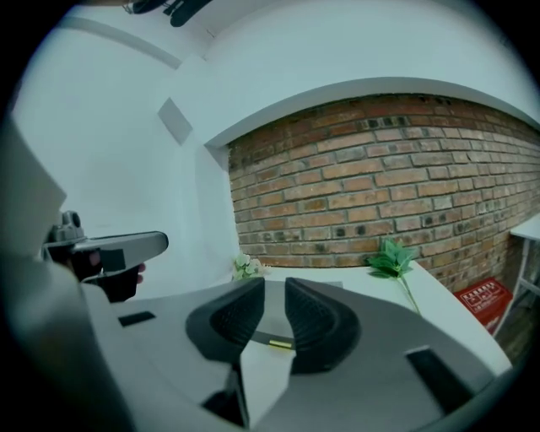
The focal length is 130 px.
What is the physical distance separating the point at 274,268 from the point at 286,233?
180mm

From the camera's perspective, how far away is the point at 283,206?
0.55m

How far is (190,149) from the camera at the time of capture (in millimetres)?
526

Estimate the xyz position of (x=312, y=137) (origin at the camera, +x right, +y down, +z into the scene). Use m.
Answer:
(0.166, -0.329, 0.479)

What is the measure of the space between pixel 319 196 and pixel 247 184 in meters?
0.35

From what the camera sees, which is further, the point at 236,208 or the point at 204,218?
the point at 236,208

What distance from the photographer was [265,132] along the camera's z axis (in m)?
0.57

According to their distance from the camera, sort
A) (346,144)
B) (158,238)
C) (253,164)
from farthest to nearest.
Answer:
(253,164) → (346,144) → (158,238)

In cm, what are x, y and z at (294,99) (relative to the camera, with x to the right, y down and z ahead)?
(7.5, -42.2, 36.7)

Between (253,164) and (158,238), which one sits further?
(253,164)

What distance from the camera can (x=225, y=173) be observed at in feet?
2.19

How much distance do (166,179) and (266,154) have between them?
19.93 inches

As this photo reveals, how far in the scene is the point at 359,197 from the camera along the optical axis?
16.56 inches

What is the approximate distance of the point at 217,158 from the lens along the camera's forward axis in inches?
24.61

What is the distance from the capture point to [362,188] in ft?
1.36

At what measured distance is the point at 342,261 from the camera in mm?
455

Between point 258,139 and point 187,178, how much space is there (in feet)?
1.32
